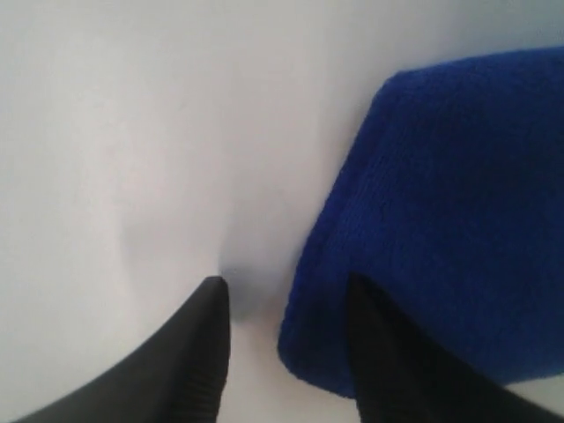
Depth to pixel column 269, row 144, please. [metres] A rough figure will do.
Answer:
0.12 metres
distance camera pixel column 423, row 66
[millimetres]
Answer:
117 millimetres
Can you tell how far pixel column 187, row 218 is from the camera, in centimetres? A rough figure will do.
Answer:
13 centimetres
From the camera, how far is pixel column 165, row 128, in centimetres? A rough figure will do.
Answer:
12 centimetres
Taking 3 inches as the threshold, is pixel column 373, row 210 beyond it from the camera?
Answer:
yes
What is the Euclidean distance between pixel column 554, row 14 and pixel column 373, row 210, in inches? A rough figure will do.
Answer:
3 inches
